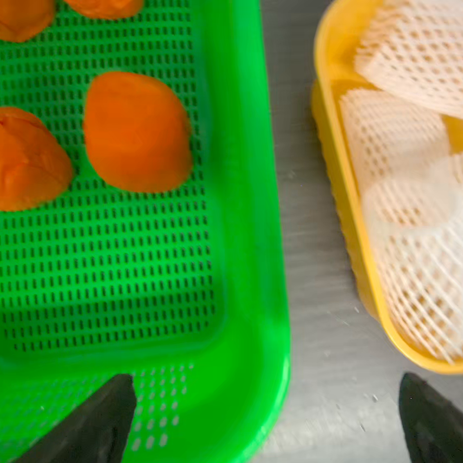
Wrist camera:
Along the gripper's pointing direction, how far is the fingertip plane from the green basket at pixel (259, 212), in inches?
2.3 inches.
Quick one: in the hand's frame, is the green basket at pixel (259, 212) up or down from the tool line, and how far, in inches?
1.5 inches up.
